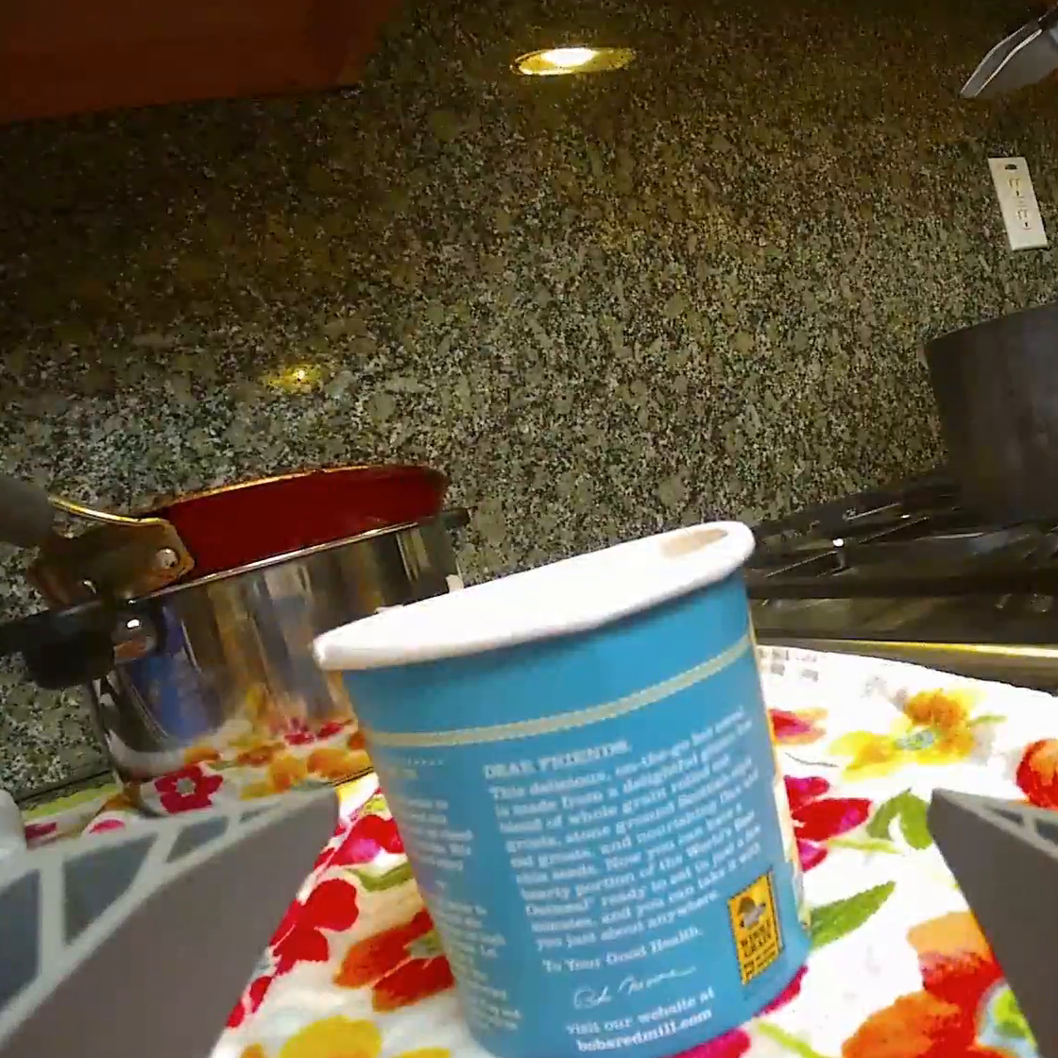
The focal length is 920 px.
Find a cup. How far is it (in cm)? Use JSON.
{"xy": [567, 730], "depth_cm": 14.2}
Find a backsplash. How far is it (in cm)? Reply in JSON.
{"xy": [642, 294], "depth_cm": 81.1}
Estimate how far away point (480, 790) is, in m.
0.147
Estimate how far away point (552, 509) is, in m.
0.761
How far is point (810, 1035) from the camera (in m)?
0.147
